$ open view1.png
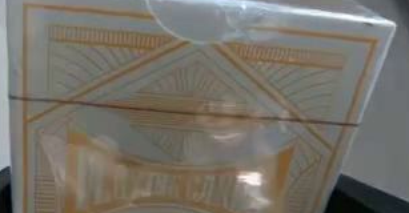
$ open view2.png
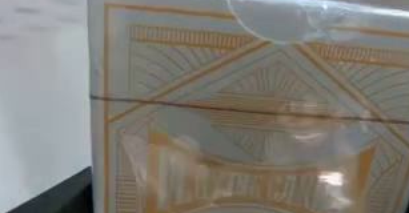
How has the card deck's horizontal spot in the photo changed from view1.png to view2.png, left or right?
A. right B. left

A

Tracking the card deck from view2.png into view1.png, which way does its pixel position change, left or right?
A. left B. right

A

